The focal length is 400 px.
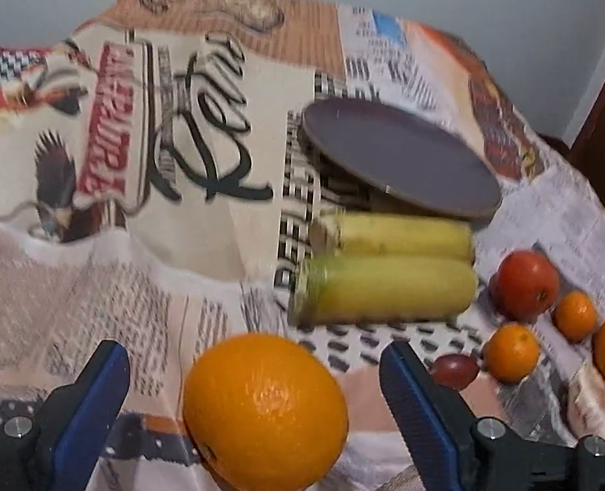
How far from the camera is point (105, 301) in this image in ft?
0.57

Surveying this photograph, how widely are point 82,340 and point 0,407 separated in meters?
0.07

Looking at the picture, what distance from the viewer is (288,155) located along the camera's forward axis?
315 millimetres

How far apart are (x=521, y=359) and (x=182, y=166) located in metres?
0.26

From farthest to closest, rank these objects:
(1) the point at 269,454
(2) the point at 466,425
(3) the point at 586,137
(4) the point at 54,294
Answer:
(3) the point at 586,137
(4) the point at 54,294
(1) the point at 269,454
(2) the point at 466,425

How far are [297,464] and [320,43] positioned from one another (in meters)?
0.53

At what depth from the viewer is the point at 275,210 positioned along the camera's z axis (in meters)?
0.27

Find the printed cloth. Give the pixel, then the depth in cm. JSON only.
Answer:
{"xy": [124, 277], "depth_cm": 18.6}

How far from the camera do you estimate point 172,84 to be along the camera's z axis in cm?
35.5

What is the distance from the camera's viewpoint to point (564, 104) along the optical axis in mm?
1805

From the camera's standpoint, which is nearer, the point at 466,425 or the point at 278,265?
the point at 466,425

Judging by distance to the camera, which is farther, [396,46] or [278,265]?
[396,46]

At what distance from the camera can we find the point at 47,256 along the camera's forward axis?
0.21 metres

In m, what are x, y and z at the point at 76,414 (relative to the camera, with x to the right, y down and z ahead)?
(-0.046, 0.036, 0.068)

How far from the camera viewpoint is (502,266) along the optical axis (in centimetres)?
25.5

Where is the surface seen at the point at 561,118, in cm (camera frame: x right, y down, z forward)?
(152.5, -71.8, 188.1)

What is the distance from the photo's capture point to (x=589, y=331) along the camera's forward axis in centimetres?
24.7

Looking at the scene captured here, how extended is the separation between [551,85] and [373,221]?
6.918 feet
